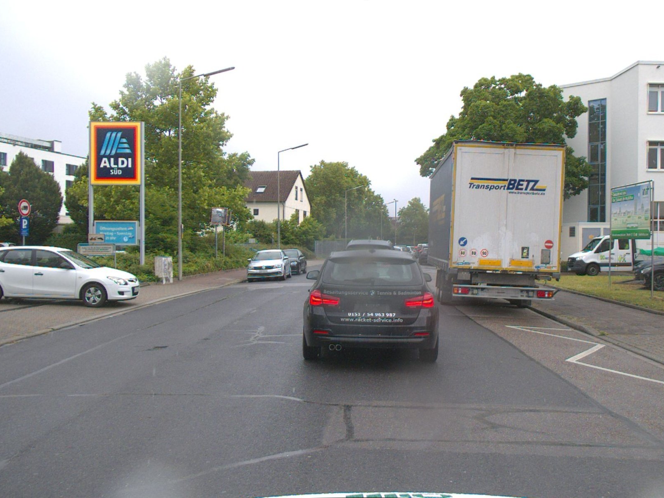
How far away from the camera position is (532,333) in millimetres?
12300

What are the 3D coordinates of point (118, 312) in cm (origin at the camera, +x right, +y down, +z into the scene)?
(-528, 149, 1689)

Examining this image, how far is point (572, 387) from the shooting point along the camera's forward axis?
24.4 feet

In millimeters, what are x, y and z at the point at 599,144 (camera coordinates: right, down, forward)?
(22013, -8172, 54114)

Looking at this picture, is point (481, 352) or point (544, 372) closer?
point (544, 372)

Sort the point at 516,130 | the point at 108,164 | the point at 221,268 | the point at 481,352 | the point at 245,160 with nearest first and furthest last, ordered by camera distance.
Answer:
the point at 481,352, the point at 108,164, the point at 221,268, the point at 516,130, the point at 245,160

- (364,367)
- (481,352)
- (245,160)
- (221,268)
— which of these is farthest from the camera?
(245,160)

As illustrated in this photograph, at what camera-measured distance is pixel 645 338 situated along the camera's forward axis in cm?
1172

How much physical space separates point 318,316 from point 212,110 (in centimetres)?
3475

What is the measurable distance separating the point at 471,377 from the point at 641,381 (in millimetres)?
2141

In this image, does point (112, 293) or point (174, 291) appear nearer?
point (112, 293)

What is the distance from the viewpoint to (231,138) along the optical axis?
40076mm

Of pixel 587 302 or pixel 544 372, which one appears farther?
pixel 587 302

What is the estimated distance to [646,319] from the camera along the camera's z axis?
544 inches

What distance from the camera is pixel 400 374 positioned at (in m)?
7.88

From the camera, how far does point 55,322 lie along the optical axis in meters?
14.7

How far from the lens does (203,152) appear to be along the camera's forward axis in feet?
126

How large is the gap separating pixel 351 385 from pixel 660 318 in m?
9.47

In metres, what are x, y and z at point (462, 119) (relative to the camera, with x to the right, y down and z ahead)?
(9.38, -8.91, 47.89)

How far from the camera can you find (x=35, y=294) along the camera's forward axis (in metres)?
17.8

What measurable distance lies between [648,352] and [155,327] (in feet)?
29.2

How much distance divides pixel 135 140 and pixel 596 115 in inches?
1583

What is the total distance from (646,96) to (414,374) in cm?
4124
